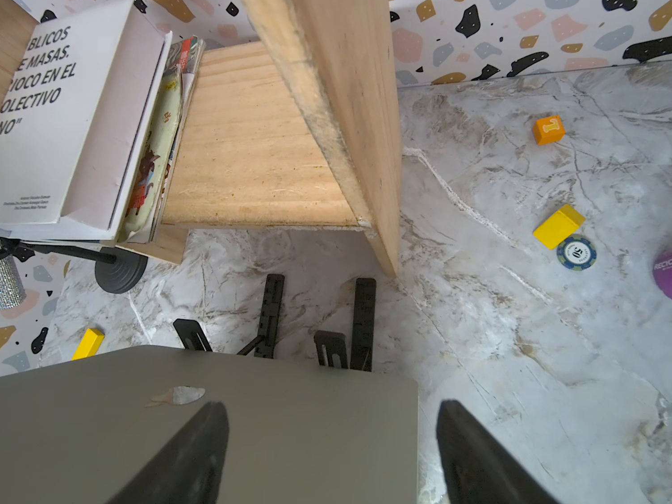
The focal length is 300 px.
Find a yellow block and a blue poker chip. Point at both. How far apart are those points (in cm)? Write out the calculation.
Yellow block: at (558, 227), depth ≈ 37.6 cm
Blue poker chip: at (576, 251), depth ≈ 37.6 cm
Difference across the image ≈ 3.6 cm
Depth difference = 37.6 - 37.6 = 0.0 cm
Distance = √(difference across the image² + depth difference²) = √(3.6² + 0.0²) = 3.6 cm
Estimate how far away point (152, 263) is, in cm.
56.7
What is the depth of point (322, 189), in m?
0.261
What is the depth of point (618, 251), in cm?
36.9
